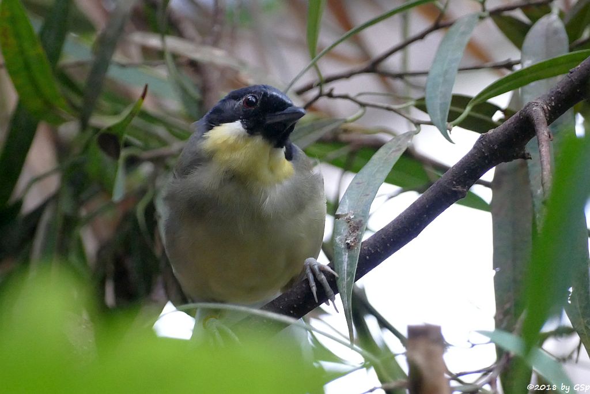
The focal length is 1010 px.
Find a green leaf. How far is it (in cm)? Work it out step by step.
Position in the image: (359, 217)
Endpoints: (351, 341), (394, 137)
Apparent span = √((394 − 351)² + (341 − 137)²) = 208 px
True span ≈ 7.0 cm
Distance from the camera = focal length × true span ÷ apparent span = 1010 × 7.0 ÷ 208 = 34.0 cm
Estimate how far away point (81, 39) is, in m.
0.593
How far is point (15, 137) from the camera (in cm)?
48.5
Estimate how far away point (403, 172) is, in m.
0.503
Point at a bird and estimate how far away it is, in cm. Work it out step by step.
Position in the image: (246, 203)
Endpoints: (241, 304), (251, 86)
Apparent span = √((251 − 241)² + (304 − 86)²) = 218 px
True span ≈ 9.6 cm
Distance from the camera = focal length × true span ÷ apparent span = 1010 × 9.6 ÷ 218 = 44.5 cm
